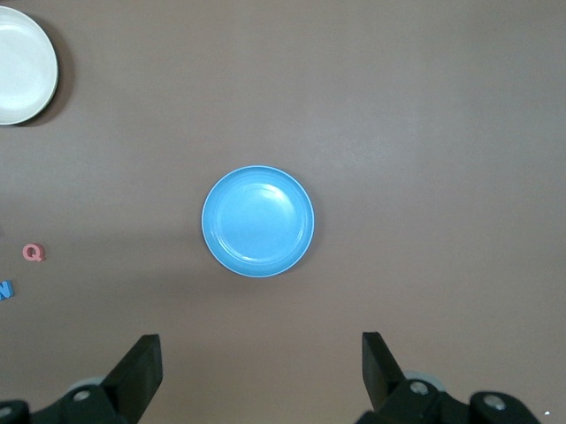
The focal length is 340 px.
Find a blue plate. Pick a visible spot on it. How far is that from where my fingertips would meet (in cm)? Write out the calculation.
Where the fingertips would meet: at (262, 337), depth: about 16.4 cm
Blue plate: at (257, 222), depth: about 61.8 cm
Ahead = object depth - fingertip depth = 61.8 - 16.4 = 45.4 cm
Right of the fingertips: about -3.8 cm
Down from the fingertips: about -4.4 cm
Total distance = sqrt(ahead^2 + right^2 + down^2) = sqrt(45.4^2 + (-3.8)^2 + (-4.4)^2) = 45.8 cm
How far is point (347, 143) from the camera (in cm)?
60.9
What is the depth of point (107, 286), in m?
0.642
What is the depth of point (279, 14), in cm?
59.2
